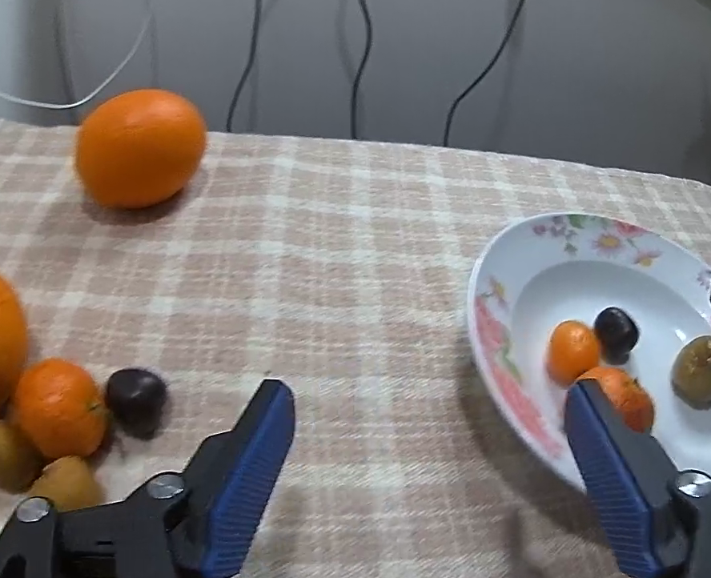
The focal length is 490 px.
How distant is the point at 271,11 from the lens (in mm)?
419

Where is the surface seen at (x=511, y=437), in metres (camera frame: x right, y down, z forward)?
(0.063, 0.062, 0.190)

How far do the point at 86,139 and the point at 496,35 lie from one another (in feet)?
1.330

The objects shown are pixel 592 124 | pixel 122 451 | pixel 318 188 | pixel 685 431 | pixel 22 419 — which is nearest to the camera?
pixel 22 419

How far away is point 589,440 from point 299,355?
0.137 meters

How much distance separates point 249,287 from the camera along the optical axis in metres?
0.229

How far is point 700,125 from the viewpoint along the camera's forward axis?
52.1cm

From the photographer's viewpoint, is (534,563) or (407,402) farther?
(407,402)

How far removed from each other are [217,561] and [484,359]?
5.05 inches

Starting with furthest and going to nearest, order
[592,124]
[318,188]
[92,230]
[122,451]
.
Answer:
[592,124] → [318,188] → [92,230] → [122,451]

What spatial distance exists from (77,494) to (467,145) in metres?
0.521

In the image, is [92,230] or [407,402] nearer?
[407,402]

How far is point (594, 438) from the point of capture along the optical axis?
90mm

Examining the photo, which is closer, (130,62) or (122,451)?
(122,451)

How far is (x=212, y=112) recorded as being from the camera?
1.624 feet

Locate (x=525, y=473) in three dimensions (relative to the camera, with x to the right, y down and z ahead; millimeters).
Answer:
(65, 74, 178)

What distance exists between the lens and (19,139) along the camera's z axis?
28.5 cm

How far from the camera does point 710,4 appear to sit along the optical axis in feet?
1.287

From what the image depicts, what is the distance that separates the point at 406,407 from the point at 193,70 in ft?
1.381

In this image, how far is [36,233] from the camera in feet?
0.766

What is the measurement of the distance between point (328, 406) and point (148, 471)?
0.077m

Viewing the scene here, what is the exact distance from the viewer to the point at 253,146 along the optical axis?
0.309 m

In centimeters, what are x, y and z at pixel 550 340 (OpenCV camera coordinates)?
(8.5, 2.4, 20.5)
